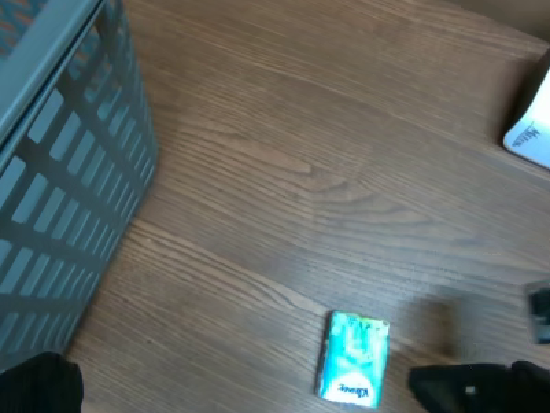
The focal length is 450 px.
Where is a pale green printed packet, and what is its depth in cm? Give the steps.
Pixel: (354, 360)
Edges: (347, 402), (360, 316)
Span in pixels = sqrt((360 - 347)^2 + (402 - 316)^2) = 87 px
True span: about 7.3 cm
Depth = focal length * true span / span in pixels = 450 * 7.3 / 87 = 37.8 cm
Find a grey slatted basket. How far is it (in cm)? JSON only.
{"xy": [3, 146], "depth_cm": 16.2}
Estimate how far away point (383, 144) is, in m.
0.464
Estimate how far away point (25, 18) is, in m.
0.359
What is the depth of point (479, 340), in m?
0.420
